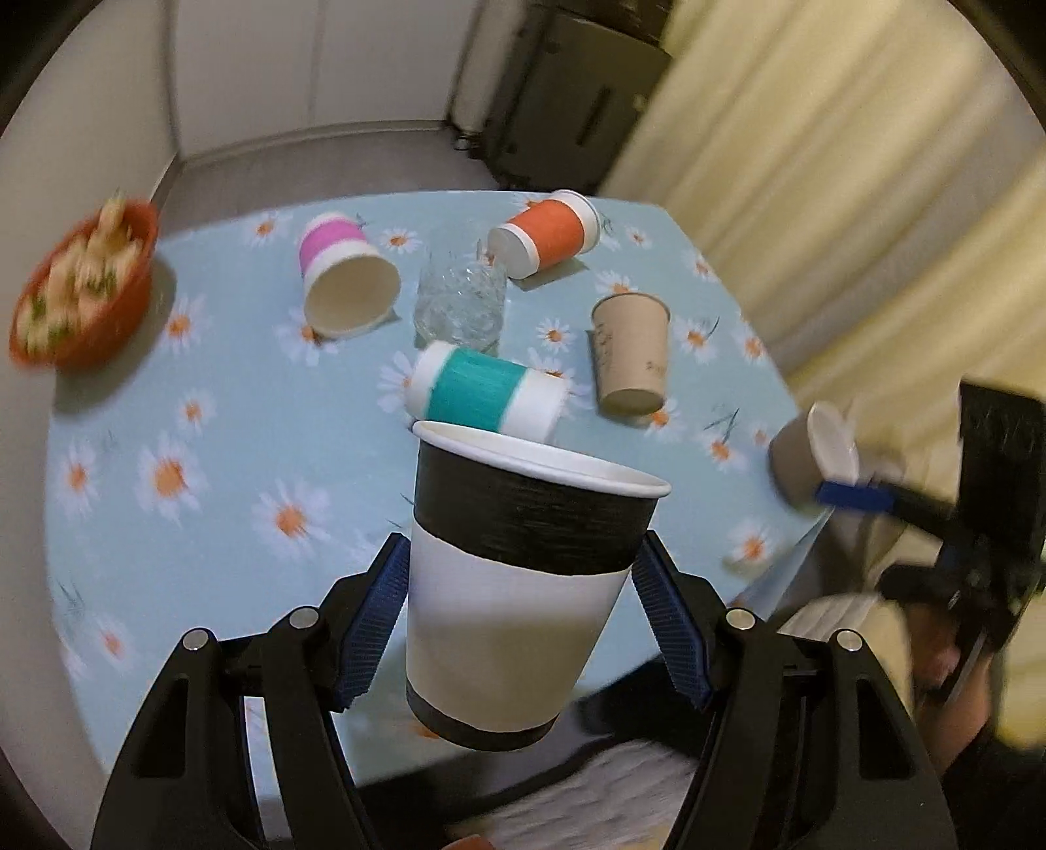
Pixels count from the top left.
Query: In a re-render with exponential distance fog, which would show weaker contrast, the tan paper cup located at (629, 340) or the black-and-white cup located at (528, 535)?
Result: The tan paper cup
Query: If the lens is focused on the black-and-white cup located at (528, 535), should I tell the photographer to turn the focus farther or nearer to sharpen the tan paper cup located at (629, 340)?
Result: Farther
